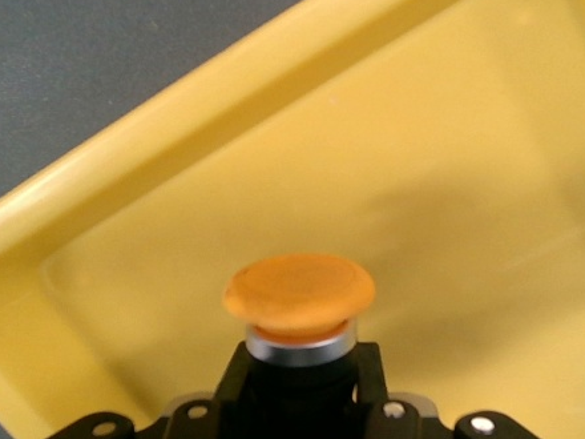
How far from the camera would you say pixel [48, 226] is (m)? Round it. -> 0.17 m
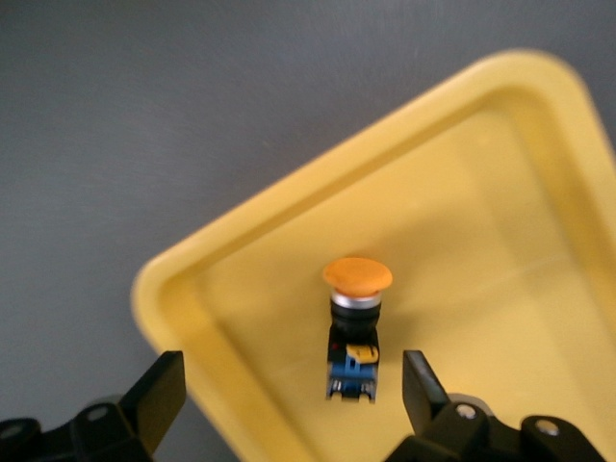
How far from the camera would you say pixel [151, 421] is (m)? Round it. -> 0.12 m
